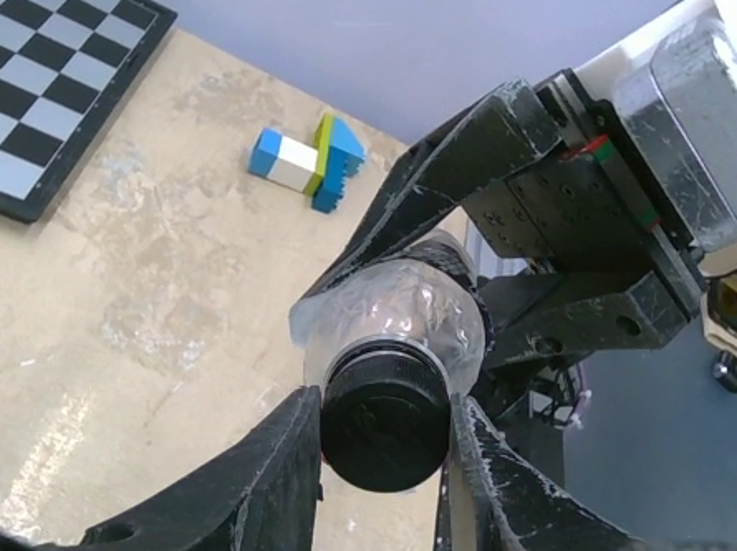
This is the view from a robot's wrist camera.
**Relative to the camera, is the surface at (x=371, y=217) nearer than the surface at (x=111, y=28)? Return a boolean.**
True

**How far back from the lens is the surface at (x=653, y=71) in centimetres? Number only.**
12.2

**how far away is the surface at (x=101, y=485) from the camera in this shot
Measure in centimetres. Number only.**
42.8

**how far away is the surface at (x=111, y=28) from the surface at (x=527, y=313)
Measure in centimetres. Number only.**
58.2

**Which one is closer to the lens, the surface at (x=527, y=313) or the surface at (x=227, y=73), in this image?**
surface at (x=527, y=313)

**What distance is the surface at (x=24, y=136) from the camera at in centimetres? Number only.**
53.3

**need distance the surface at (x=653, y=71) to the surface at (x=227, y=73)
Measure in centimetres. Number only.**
64.9

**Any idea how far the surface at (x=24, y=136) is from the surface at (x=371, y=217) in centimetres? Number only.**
40.4

